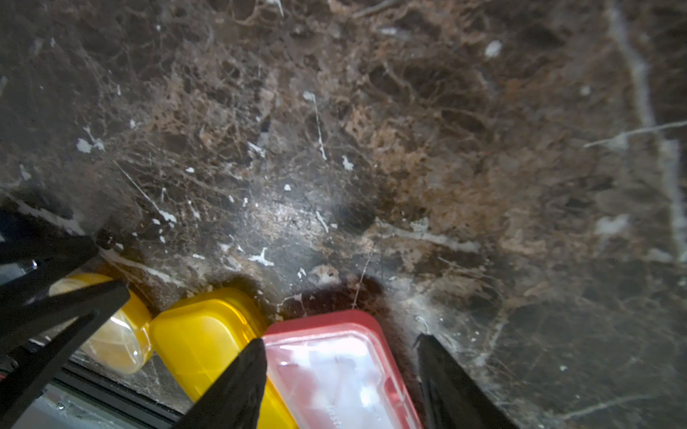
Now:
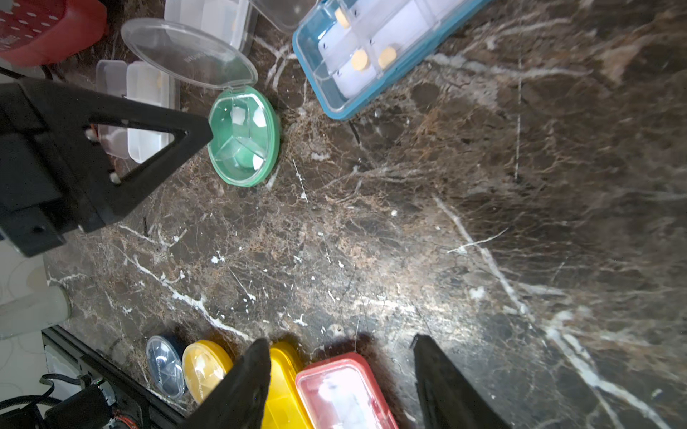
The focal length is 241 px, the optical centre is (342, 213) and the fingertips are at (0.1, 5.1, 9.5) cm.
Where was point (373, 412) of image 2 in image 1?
[384, 392]
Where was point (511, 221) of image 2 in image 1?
out of view
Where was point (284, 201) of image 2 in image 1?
[225, 9]
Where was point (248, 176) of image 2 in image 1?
out of view
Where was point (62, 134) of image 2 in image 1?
out of view
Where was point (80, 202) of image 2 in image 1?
out of view
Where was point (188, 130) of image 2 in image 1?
out of view
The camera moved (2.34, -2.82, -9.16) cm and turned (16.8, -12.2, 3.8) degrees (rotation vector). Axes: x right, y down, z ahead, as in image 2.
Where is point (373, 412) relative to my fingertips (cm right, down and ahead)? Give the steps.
Same point in image 1: (384, 392)
Lens distortion: small
Corrected for the turn = (384, 392) rotated by (-16.8, 12.2, -3.8) degrees = (488, 556)
Parallax in y = 556 - 412 = 144 px
Pixels from centre = 556 - 213 = 343 px
Depth = (focal length * move down - pixels from centre * move ahead) / parallax = (241 * (-2.82) - 343 * (-9.16)) / 144 = (-679.62 - (-3141.88)) / 144 = 2462.26 / 144 = 17.1 cm
Right of the camera ≈ 2.2 cm
Down from the camera ≈ 13.3 cm
Offset = (right, down, depth) - fingertips = (2.2, 13.3, 17.1) - (0.1, 5.1, 9.5) = (2.1, 8.2, 7.6) cm
Between the fingers? no
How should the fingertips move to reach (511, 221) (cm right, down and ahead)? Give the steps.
Same point in image 1: out of view, so can't triangulate
Depth ≈ 13.6 cm
Right of the camera = (x - centre x) * depth / focal length = (511 - 342) * 13.6 / 241 = 9.5 cm
Down from the camera = (y - centre y) * depth / focal length = (221 - 213) * 13.6 / 241 = 0.5 cm
Offset = (right, down, depth) - fingertips = (9.5, 0.5, 13.6) - (0.1, 5.1, 9.5) = (9.4, -4.6, 4.1) cm
Between the fingers? no
